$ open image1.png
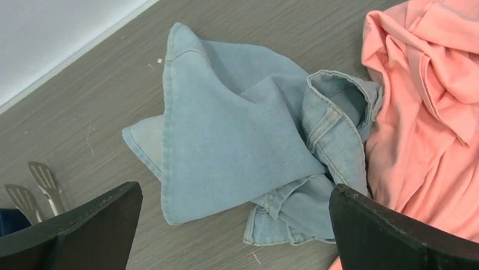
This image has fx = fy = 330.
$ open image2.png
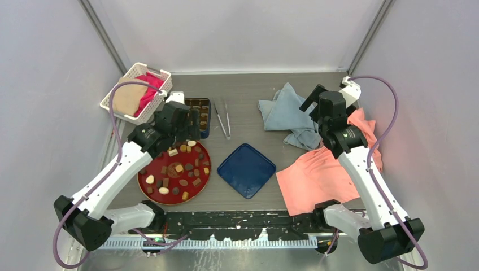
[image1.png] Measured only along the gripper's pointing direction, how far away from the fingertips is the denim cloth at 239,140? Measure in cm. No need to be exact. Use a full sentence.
The forward offset of the denim cloth at 239,140 from the gripper's fingertips along the approach axis is 15 cm.
